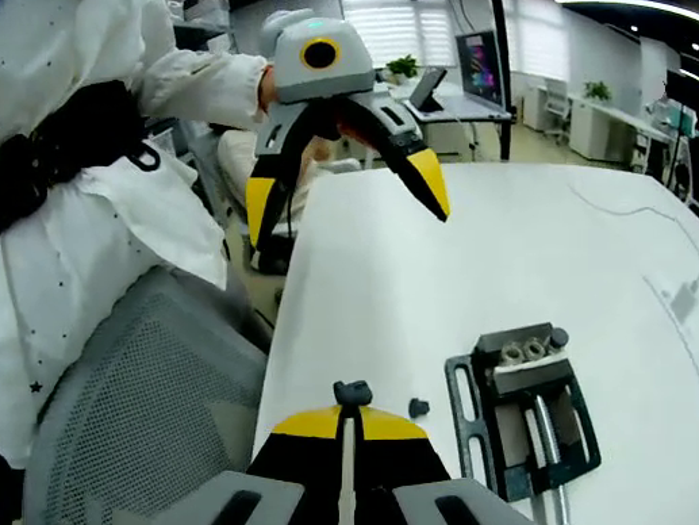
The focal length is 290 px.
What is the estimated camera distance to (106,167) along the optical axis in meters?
0.145

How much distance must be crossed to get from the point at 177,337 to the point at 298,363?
0.412 feet

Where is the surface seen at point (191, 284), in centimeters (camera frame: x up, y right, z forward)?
(-2.2, -16.3, 26.4)

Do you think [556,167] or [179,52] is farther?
[556,167]

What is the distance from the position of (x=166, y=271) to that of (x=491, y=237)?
426 mm

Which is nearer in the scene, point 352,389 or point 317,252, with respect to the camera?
point 352,389

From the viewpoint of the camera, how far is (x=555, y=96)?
275.8 cm

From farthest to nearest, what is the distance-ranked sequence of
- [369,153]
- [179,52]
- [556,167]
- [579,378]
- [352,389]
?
[369,153]
[556,167]
[179,52]
[579,378]
[352,389]

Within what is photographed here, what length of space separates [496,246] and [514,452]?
0.295 m

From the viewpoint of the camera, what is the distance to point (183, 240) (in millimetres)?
200

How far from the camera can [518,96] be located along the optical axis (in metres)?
3.480

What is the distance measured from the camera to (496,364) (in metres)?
0.214

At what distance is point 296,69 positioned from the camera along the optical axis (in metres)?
0.177

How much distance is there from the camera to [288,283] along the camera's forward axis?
38.1cm

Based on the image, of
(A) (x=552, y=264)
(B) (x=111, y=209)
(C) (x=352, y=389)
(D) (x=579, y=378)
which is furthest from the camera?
(A) (x=552, y=264)

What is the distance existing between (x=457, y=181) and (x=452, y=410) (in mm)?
469

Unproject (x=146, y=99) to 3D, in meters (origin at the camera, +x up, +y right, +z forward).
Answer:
(0.218, -0.264, 0.262)

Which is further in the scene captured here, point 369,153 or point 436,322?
point 369,153

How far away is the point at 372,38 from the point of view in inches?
127.92

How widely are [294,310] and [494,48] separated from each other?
2.589 ft

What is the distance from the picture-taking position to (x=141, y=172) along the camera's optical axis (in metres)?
0.176

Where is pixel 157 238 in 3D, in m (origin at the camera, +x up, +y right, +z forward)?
(0.019, -0.142, 0.178)
